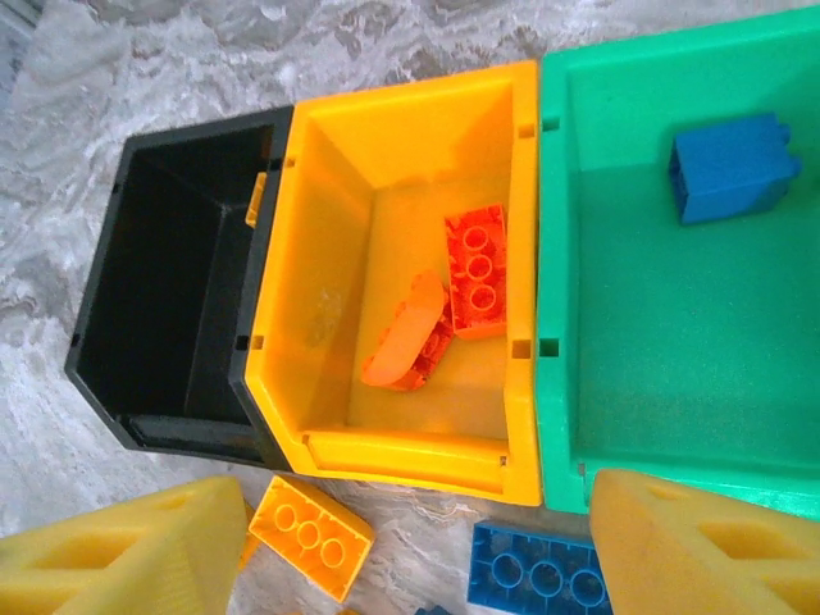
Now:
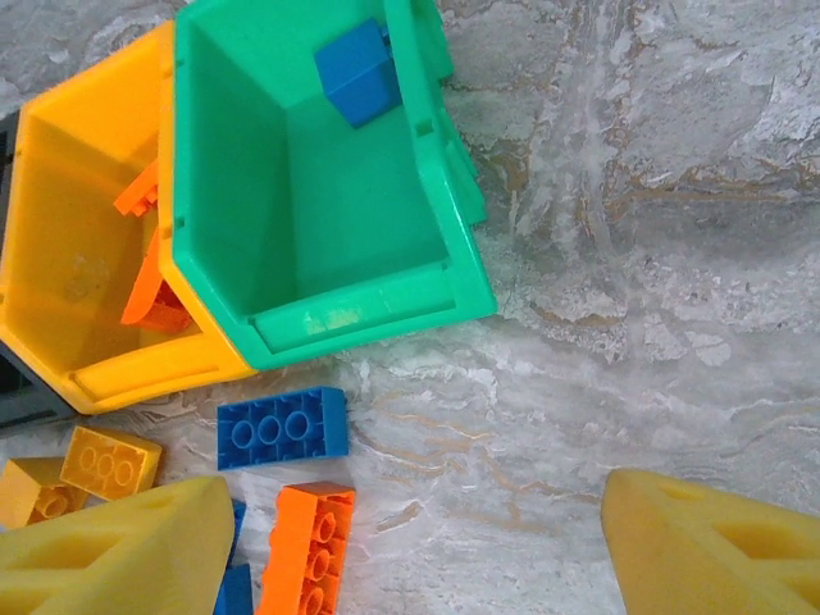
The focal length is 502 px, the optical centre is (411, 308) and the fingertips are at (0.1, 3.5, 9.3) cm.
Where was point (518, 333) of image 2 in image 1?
out of view
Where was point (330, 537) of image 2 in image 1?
out of view
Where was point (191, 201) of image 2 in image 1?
[565, 324]
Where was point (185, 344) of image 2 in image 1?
[469, 454]
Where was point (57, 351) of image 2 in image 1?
[293, 406]
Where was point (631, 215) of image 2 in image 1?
out of view
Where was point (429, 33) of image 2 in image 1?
out of view
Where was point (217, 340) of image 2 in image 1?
[523, 470]
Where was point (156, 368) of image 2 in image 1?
[416, 464]
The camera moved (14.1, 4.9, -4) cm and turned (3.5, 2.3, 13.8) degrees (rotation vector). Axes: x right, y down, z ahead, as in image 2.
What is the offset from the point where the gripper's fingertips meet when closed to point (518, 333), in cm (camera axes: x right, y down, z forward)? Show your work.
In image 1: out of view, so can't triangulate
Depth ≈ 22.5 cm
Right of the camera = (x - centre x) × depth / focal length = (518 - 411) × 22.5 / 502 = 4.8 cm
Down from the camera = (y - centre y) × depth / focal length = (333 - 308) × 22.5 / 502 = 1.1 cm
From the fingertips = (right, down, depth) - fingertips = (4.8, 1.1, 22.5) - (0.1, 3.5, 9.3) = (4.7, -2.4, 13.2) cm
Is that point where the fingertips would close? no
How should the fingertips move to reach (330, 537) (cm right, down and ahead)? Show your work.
In image 1: out of view, so can't triangulate
Depth ≈ 23.2 cm
Right of the camera = (x - centre x) × depth / focal length = (330 - 411) × 23.2 / 502 = -3.7 cm
Down from the camera = (y - centre y) × depth / focal length = (537 - 308) × 23.2 / 502 = 10.6 cm
From the fingertips = (right, down, depth) - fingertips = (-3.7, 10.6, 23.2) - (0.1, 3.5, 9.3) = (-3.8, 7.1, 13.9) cm
Is that point where the fingertips would close? no
